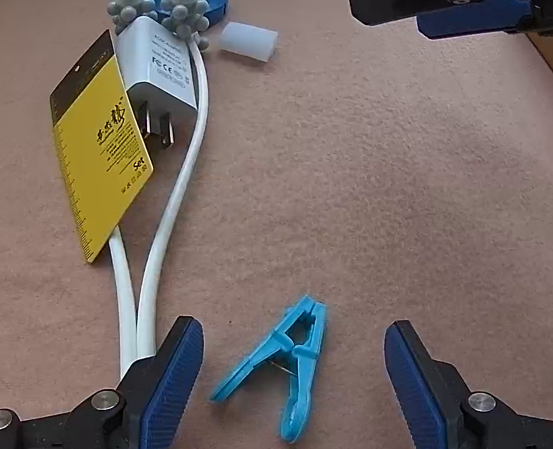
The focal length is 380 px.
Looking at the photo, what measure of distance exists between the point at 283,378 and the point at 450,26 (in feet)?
0.58

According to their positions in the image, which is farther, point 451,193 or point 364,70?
point 364,70

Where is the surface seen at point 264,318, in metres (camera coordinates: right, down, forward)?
(-0.005, 0.036, 0.144)

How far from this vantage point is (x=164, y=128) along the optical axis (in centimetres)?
15.4

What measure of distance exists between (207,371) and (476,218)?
146 millimetres

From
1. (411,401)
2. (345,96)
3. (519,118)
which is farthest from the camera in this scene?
(519,118)

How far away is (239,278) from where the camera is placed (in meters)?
0.15

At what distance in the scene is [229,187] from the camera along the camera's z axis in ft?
0.54

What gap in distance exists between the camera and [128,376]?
87 mm

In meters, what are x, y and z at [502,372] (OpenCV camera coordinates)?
(0.104, 0.069, 0.146)

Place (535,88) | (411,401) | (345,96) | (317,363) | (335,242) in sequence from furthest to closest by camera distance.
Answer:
(535,88) → (345,96) → (335,242) → (317,363) → (411,401)

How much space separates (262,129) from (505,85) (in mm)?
186

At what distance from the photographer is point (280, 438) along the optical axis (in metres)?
0.13

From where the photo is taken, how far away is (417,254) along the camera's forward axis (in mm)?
164

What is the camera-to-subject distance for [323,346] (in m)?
0.14

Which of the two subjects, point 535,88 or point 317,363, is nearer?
point 317,363

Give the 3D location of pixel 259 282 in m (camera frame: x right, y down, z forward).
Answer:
(-0.007, 0.023, 0.150)

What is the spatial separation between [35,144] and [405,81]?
0.678 ft

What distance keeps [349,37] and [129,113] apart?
0.15 meters

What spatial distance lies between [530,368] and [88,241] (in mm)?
209

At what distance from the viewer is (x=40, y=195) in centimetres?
15.0

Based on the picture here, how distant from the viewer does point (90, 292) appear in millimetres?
138

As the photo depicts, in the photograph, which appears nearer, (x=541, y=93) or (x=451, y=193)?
(x=451, y=193)
